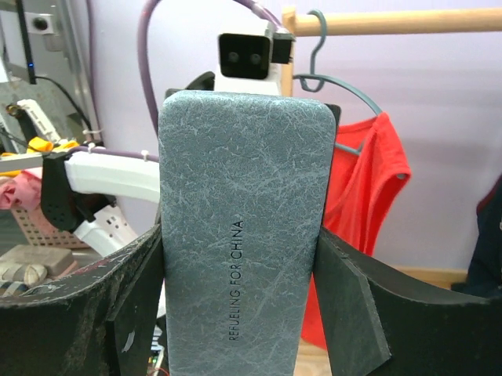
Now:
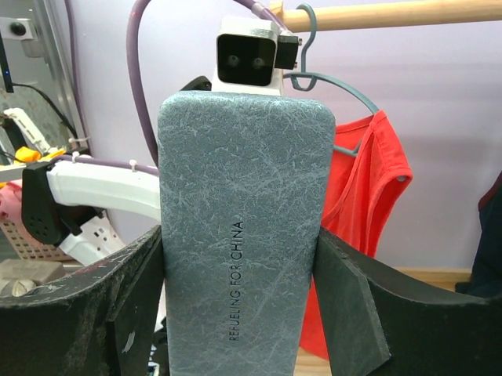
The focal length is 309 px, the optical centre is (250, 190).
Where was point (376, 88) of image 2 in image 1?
[381, 92]
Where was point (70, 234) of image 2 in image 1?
[85, 221]
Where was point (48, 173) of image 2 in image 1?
[66, 162]
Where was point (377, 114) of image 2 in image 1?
[380, 116]
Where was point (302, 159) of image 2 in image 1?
moved
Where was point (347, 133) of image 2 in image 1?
[351, 133]
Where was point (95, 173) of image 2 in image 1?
[114, 162]
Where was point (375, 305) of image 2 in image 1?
on the gripper
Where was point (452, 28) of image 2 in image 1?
[457, 36]
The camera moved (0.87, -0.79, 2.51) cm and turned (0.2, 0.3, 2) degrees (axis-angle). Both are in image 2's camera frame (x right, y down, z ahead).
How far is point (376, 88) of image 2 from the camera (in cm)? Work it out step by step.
Same point in image 1: (381, 92)
Lens distortion: small
With the camera's turn undone = (381, 92) rotated by (-0.2, -0.3, -2) degrees = (375, 89)
Parallax in x = 375 - 376 = -1 px, too small to triangulate
Depth by eye ~ 63.1 cm
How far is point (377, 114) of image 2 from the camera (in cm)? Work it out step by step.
Same point in image 1: (380, 116)
Lens distortion: small
With the camera's turn undone = (380, 116) rotated by (-0.2, -0.3, -2) degrees = (375, 113)
Parallax in x = 375 - 377 = -2 px, too small to triangulate
Depth by eye ~ 32.3 cm
